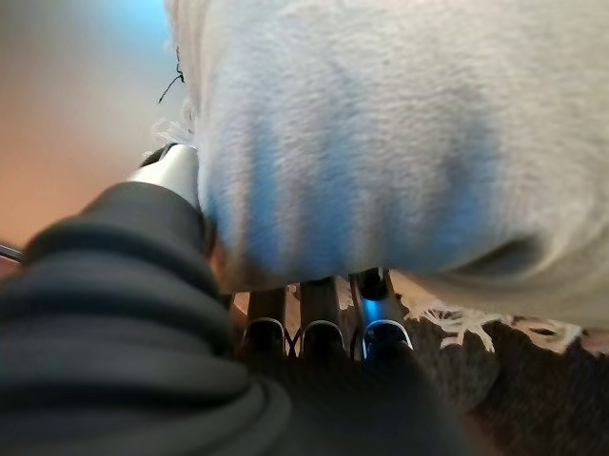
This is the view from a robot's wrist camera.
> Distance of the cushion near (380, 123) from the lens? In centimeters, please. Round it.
Around 6 centimeters
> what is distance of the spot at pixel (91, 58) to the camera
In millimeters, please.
Around 589 millimeters
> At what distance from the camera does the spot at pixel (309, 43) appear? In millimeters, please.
Around 64 millimeters
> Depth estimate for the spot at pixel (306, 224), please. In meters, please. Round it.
Around 0.07 meters
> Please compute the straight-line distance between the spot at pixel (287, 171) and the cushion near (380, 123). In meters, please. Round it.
Around 0.02 meters
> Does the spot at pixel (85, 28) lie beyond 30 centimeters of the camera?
Yes
